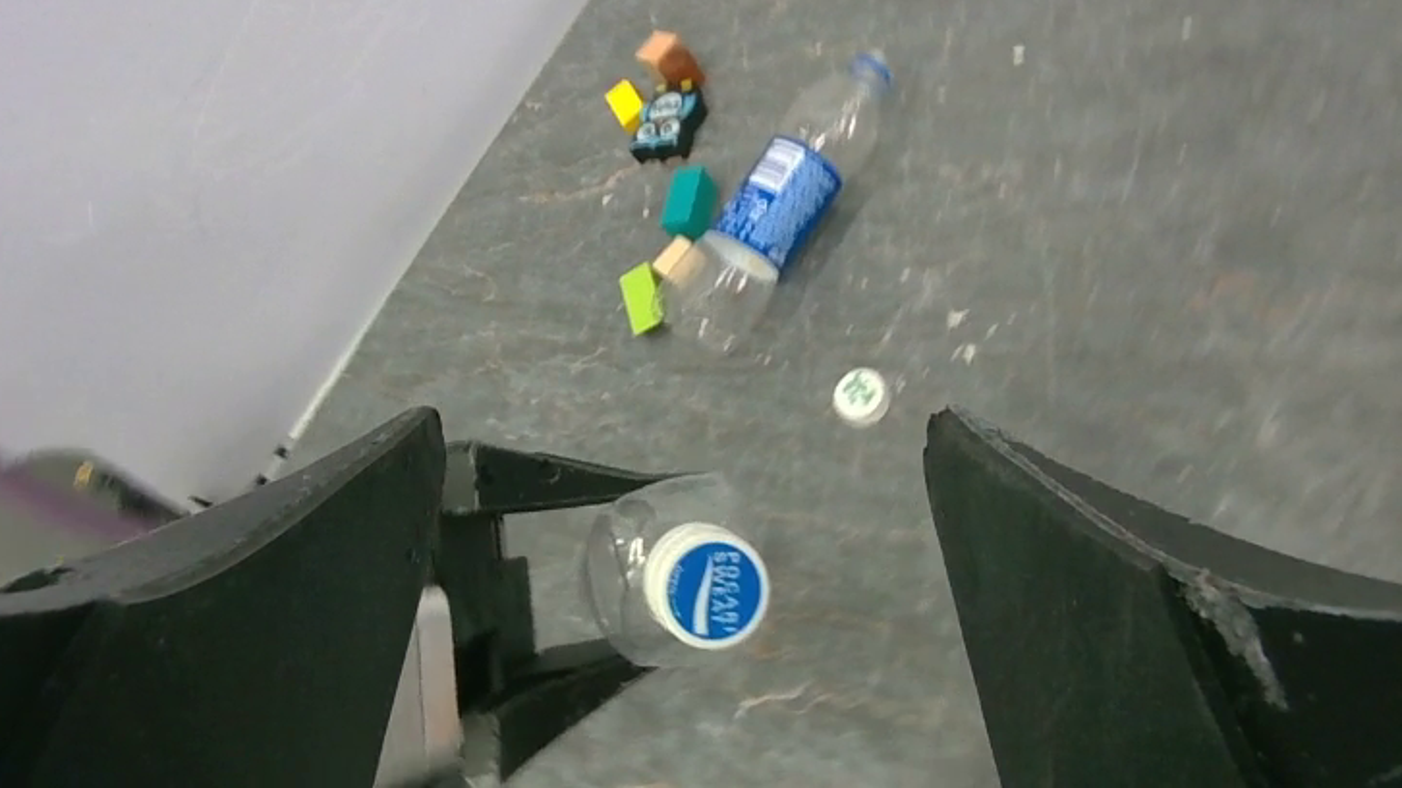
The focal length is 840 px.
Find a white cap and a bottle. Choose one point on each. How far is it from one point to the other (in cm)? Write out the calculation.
White cap: at (705, 584), depth ≈ 20.9 cm
Bottle: at (723, 277), depth ≈ 54.5 cm
Gap across the image ≈ 9.8 cm
Depth gap = 54.5 − 20.9 = 33.6 cm
Distance = √(gap across the image² + depth gap²) = √(9.8² + 33.6²) = 35.0 cm
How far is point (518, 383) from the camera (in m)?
0.624
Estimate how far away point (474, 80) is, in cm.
86.3
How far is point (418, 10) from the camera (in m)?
0.798
